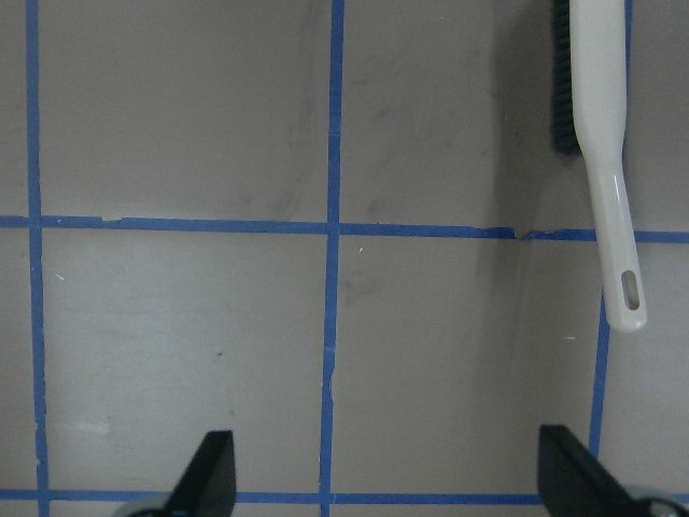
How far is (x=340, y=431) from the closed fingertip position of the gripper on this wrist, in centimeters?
29.3

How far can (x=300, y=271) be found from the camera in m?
0.421

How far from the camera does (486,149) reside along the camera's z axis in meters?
0.416

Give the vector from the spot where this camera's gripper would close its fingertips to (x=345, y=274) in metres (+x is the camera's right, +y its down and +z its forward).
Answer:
(-0.016, -0.044, 0.263)

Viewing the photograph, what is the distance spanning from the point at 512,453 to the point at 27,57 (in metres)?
0.525

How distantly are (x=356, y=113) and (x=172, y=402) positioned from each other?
0.954 feet

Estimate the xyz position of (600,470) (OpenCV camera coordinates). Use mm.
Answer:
(59, 51, 118)

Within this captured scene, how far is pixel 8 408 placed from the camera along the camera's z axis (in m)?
0.424

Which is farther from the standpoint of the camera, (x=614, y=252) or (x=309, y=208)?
(x=309, y=208)

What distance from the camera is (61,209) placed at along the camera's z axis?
0.408 metres

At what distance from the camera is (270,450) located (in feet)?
1.430

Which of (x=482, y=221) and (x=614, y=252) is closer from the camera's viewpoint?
(x=614, y=252)

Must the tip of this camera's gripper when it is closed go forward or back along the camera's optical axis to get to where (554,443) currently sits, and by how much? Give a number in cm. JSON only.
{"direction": "back", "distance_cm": 2.5}

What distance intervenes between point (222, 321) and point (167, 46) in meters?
0.228

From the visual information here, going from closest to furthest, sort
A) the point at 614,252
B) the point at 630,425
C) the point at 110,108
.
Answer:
the point at 614,252, the point at 110,108, the point at 630,425

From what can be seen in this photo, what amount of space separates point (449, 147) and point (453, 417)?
23.5 cm

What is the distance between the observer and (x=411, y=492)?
44.5 centimetres

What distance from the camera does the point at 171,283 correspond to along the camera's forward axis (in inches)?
16.46

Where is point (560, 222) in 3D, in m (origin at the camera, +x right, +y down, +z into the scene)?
(0.179, -0.028, 0.425)

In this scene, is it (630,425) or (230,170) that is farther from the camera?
(630,425)

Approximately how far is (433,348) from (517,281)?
0.303 ft

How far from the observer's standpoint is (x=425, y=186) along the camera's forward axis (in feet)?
1.370

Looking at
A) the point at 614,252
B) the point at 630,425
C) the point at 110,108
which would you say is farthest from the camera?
the point at 630,425

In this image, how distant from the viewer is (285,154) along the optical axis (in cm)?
41.1

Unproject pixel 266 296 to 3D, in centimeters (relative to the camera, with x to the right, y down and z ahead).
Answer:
(-7.2, 3.5, 42.2)

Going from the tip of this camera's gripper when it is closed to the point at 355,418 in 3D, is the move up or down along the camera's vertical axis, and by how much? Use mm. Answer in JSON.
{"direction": "down", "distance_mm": 83}

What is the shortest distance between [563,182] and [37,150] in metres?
0.436
